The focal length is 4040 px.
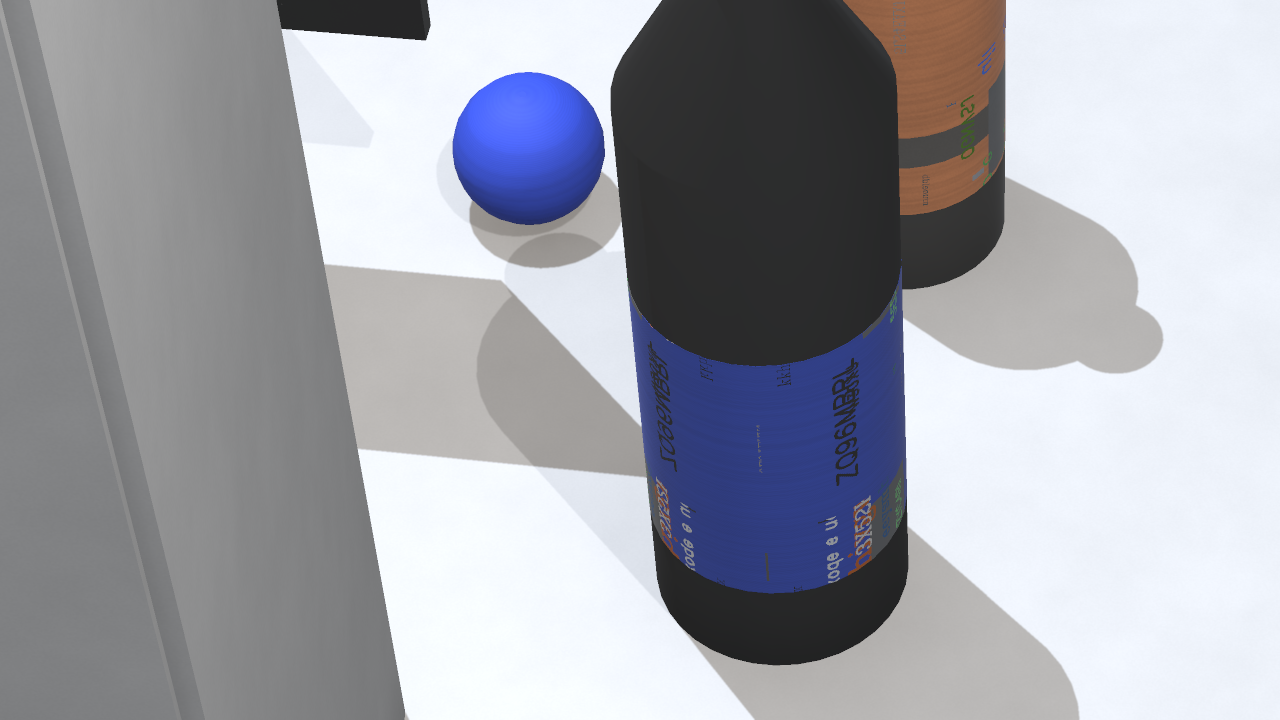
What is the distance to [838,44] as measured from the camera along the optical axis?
3.956 feet

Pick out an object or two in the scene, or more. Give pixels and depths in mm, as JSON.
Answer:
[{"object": "ball", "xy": [528, 148], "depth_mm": 1484}]

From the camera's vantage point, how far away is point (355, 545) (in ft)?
4.139

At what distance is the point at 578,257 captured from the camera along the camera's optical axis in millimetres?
1513

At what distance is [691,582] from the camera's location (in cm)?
136.6

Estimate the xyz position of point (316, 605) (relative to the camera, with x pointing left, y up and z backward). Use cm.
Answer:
(9.4, -7.1, -117.0)

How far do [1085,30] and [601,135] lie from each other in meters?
0.206

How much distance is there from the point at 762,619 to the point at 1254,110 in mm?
320

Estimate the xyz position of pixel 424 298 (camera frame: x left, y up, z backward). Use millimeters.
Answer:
(80, 23, -1504)

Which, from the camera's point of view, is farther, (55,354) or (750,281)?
(750,281)

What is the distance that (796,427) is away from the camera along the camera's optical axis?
1.288 metres

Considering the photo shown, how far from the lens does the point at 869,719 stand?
4.472ft

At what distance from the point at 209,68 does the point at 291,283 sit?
14.1 cm

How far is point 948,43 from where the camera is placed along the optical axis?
1.402m

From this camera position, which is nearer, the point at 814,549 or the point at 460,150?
the point at 814,549

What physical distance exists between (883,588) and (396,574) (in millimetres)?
174

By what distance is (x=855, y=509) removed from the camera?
1.331 m

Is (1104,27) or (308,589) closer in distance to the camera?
(308,589)
